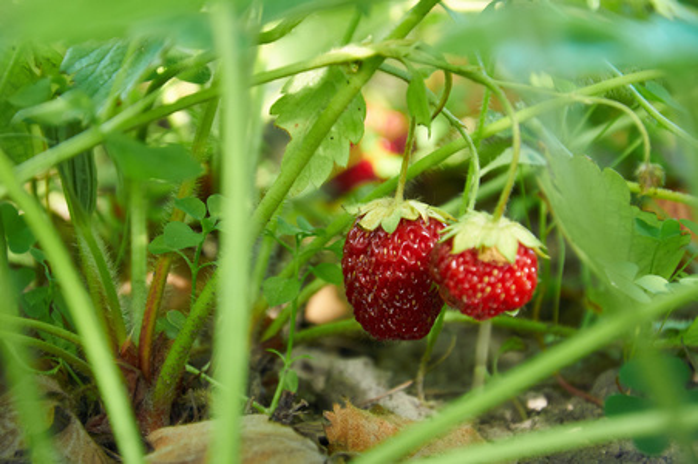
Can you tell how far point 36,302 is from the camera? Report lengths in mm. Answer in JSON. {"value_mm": 269}
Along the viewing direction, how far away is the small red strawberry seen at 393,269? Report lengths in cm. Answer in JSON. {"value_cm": 24.8}
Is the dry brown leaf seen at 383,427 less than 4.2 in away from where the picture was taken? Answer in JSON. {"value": false}
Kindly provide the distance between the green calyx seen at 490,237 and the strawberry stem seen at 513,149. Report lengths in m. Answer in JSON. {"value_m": 0.020}
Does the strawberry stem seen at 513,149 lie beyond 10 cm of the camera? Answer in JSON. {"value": true}
